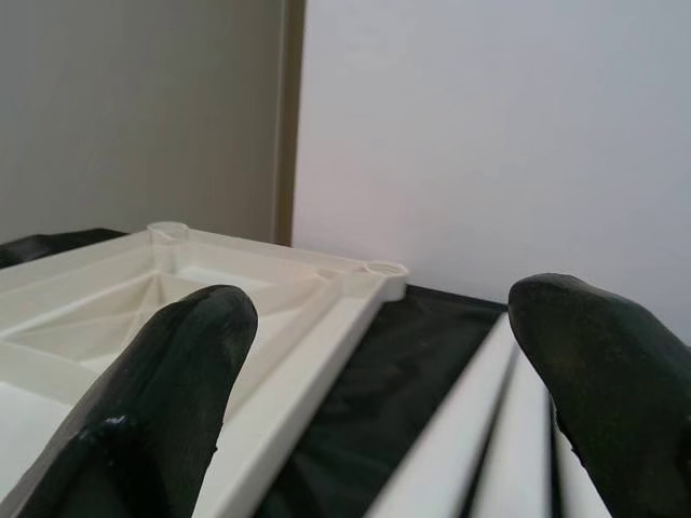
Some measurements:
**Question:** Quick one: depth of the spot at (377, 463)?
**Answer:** I'd estimate 28.8 centimeters.

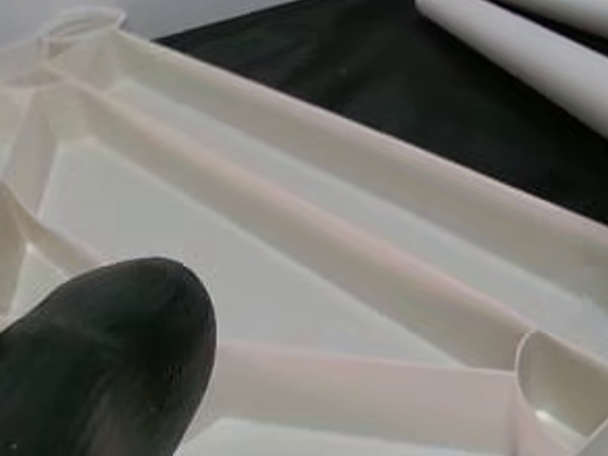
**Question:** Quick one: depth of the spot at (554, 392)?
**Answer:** I'd estimate 22.2 centimeters.

